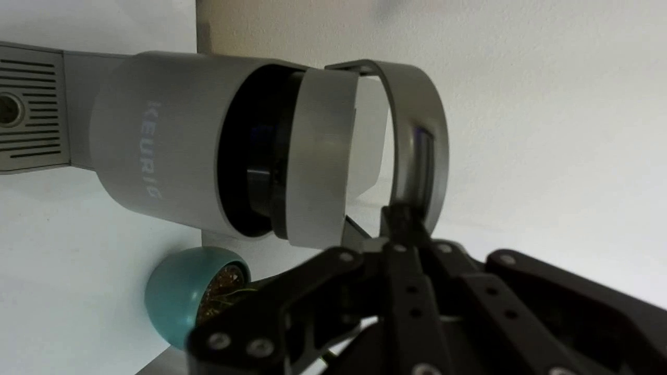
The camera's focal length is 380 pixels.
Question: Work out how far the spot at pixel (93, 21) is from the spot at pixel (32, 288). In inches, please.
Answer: 11.5 in

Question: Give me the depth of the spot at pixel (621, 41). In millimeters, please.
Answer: 575 mm

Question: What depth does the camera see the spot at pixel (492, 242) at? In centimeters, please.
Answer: 70.8 cm

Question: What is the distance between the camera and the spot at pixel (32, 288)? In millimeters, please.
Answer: 405 mm

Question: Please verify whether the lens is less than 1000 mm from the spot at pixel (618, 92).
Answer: yes

